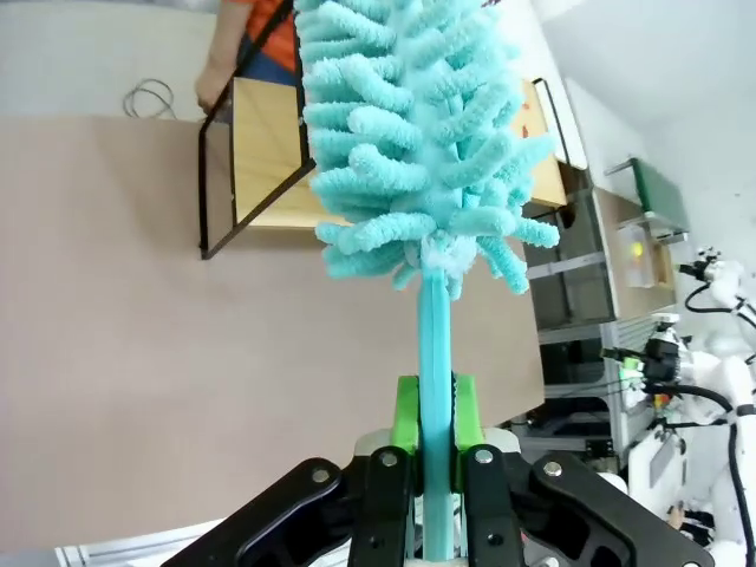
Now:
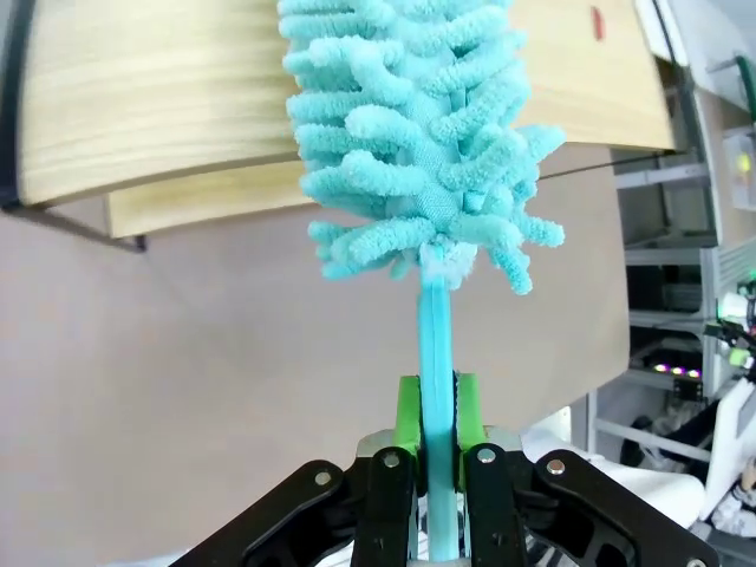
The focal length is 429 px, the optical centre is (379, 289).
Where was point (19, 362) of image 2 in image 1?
[80, 333]
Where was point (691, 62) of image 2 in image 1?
[591, 165]
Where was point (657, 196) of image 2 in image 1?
[560, 290]
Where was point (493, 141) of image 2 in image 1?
moved
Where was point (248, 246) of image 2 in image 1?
[280, 270]
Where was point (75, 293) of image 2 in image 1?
[144, 283]
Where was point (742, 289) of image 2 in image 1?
[641, 357]
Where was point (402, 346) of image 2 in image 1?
[380, 359]
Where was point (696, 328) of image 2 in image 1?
[601, 393]
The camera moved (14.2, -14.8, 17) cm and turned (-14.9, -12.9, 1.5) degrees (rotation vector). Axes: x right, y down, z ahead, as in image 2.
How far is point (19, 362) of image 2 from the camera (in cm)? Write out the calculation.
Same point in image 1: (80, 333)
Lens distortion: too large to triangulate
Depth ≈ 36.5 cm
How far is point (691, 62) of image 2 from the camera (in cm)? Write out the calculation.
Same point in image 1: (591, 165)
Lens distortion: too large to triangulate
Depth ≈ 109.8 cm
